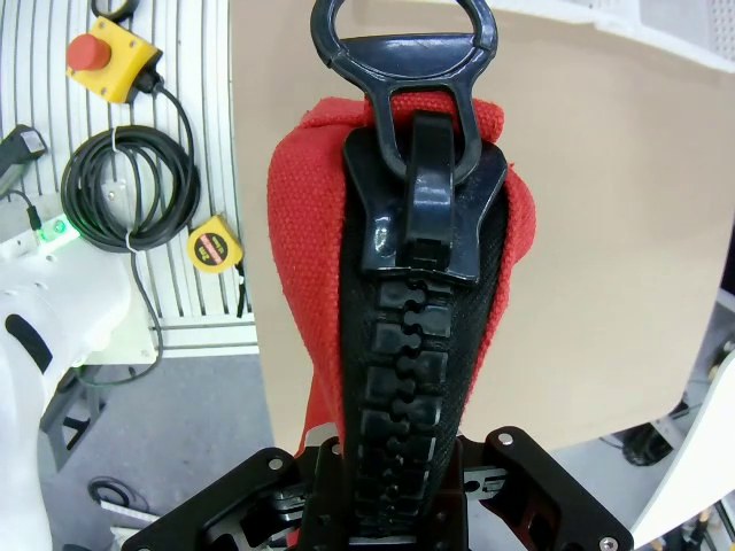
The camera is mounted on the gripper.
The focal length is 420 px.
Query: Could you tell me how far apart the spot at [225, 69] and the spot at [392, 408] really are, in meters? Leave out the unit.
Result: 0.446
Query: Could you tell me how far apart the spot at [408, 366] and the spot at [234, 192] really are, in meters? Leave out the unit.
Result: 0.431
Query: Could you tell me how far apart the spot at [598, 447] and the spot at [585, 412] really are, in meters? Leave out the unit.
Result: 1.605
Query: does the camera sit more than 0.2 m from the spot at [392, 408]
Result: no
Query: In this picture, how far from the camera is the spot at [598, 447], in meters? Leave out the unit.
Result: 1.700
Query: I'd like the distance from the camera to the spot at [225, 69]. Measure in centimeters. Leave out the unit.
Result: 39.9
